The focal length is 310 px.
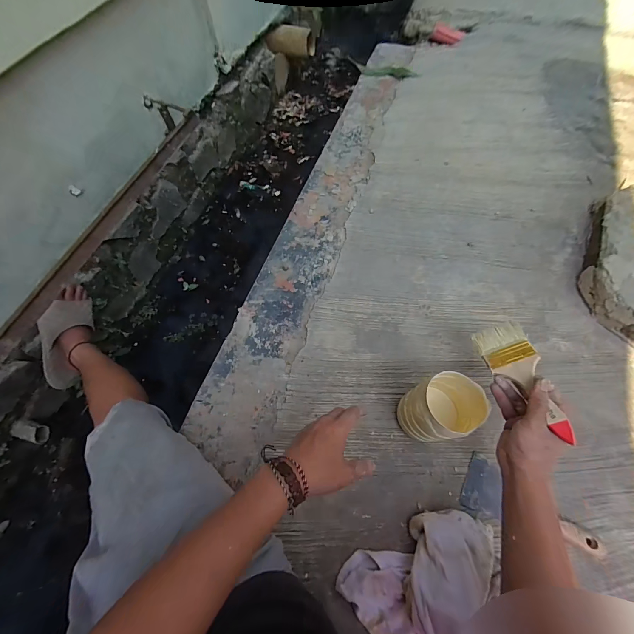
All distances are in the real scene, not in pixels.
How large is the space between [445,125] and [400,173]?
253 millimetres

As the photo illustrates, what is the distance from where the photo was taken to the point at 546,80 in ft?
3.107

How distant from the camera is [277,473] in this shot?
12.48 inches

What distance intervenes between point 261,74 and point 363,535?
1.569 metres

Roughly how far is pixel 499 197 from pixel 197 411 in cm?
83.9

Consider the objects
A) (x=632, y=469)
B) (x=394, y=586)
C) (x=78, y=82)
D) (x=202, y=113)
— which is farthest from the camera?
(x=202, y=113)

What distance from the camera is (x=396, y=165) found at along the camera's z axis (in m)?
0.847

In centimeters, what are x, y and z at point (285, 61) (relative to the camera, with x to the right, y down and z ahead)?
(-14.3, -115.6, 140.4)

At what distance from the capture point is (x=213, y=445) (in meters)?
0.536

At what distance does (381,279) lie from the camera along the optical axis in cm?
67.9

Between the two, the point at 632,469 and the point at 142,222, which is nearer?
the point at 632,469

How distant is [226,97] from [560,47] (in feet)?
3.705

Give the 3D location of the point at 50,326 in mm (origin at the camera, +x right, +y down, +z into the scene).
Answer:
(-620, 22, 721)

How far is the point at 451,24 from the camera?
1.158 metres

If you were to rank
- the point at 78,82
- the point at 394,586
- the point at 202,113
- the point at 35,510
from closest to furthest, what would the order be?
the point at 394,586, the point at 78,82, the point at 35,510, the point at 202,113

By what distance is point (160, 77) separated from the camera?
0.879 m

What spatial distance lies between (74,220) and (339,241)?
2.104 feet

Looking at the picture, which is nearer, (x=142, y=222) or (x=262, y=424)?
(x=262, y=424)

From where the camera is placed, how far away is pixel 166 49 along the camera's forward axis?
871 millimetres

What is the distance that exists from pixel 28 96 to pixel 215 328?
634mm

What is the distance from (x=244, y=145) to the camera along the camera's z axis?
4.207 feet

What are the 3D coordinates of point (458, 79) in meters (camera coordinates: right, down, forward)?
(0.450, -0.758, 0.988)
